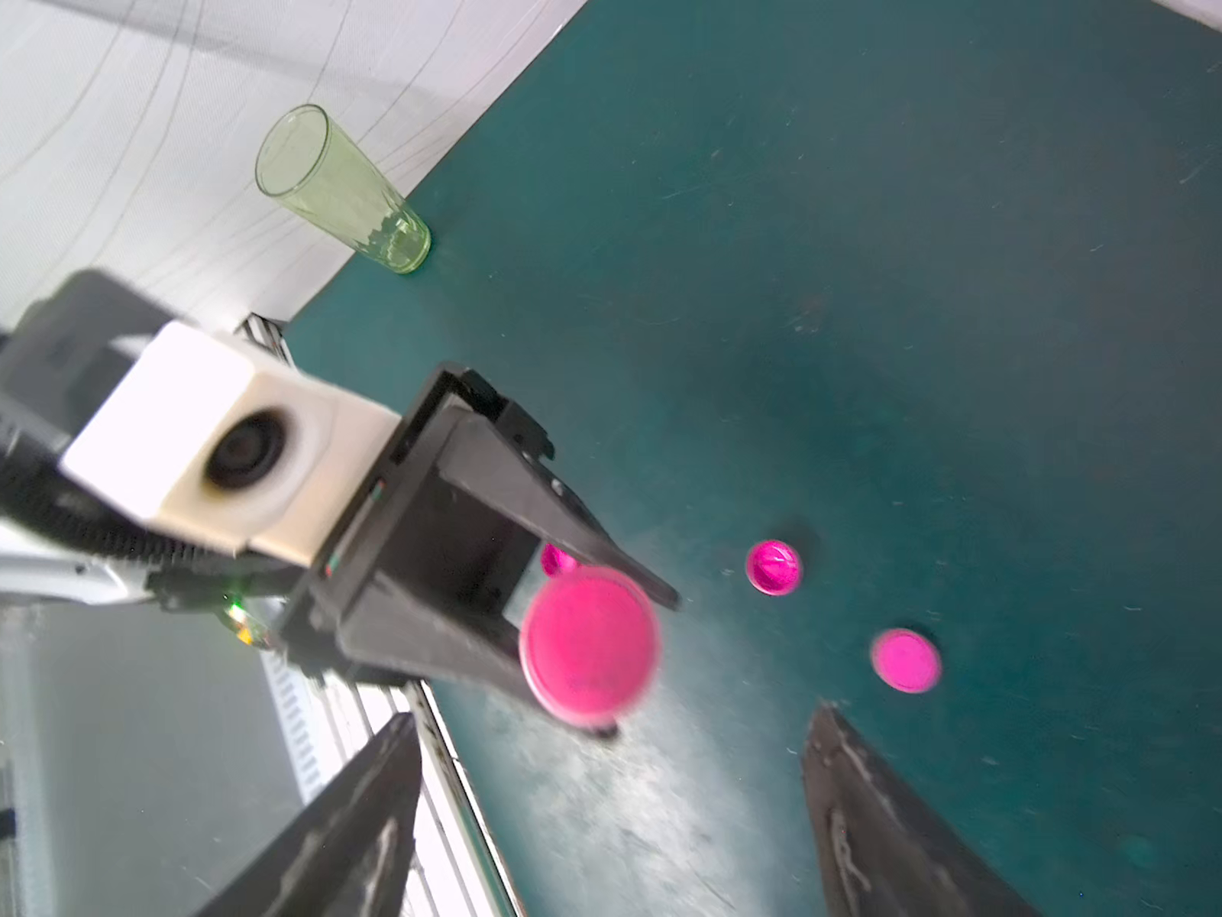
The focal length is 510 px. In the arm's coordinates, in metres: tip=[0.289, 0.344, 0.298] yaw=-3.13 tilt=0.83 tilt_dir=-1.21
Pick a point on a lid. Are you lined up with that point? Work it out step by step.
Lid: pixel (589, 643)
Spot straight below the gripper: (749, 655)
Error right in the image ~ -0.010 m
Error up in the image ~ 0.016 m
Image right, in the arm's axes = (cos(yaw), sin(yaw)) = (cos(-3.13), sin(-3.13)) = (-1.000, -0.012)
Image up, in the arm's axes = (-sin(yaw), cos(yaw)) = (0.012, -1.000)
Move = error right * image right + error up * image up = -0.010 * (-1.000, -0.012) + 0.016 * (0.012, -1.000) = (0.010, -0.016) m
Goal = tip + move = (0.289, 0.344) + (0.010, -0.016) = (0.299, 0.328) m
Length of the move = sqrt(0.010**2 + (-0.016)**2) = 0.019 m
Lined up (within 0.02 m)? 0.019 < 0.02, so yes
